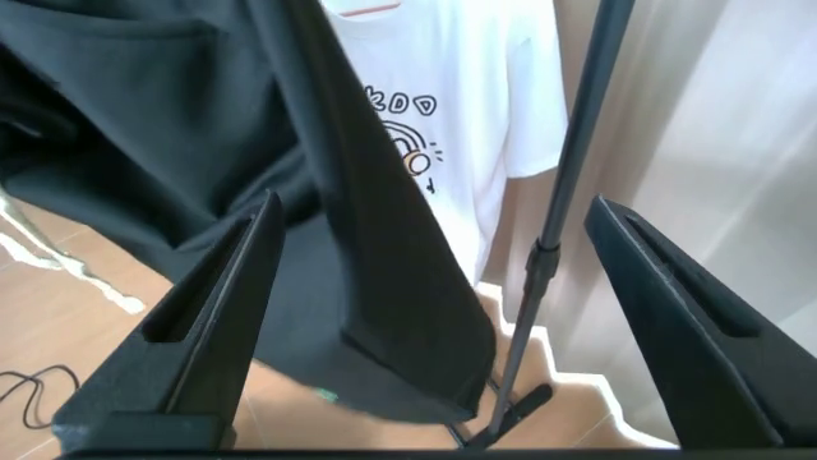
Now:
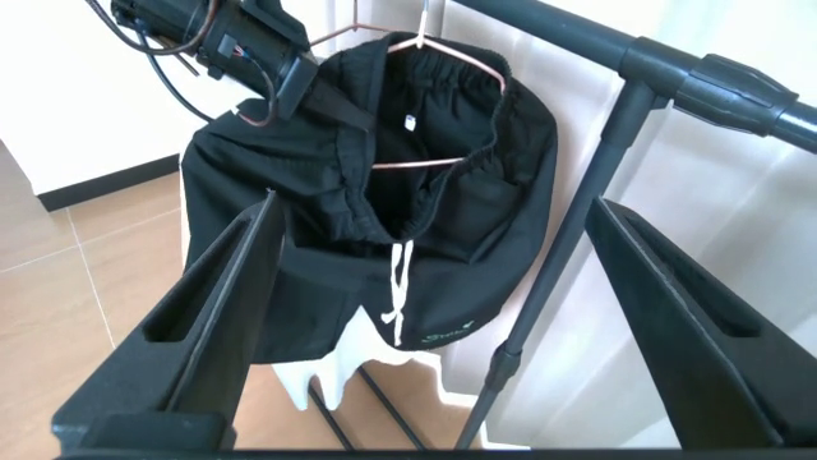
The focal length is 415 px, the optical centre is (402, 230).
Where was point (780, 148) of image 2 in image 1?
out of view
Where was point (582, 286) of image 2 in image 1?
[653, 182]
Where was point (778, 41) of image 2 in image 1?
out of view
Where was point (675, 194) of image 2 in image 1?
[776, 37]
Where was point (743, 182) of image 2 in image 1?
out of view
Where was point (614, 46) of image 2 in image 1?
out of view
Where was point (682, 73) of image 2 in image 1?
out of view
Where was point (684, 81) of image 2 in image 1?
out of view
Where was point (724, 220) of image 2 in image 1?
out of view
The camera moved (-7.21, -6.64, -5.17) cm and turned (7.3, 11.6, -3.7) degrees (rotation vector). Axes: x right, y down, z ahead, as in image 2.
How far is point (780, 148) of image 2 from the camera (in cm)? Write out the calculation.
Same point in image 1: out of view, so can't triangulate
Depth by eye ≈ 46.1 cm
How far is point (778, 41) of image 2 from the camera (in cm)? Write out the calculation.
Same point in image 1: out of view, so can't triangulate
Depth by eye ≈ 39.4 cm
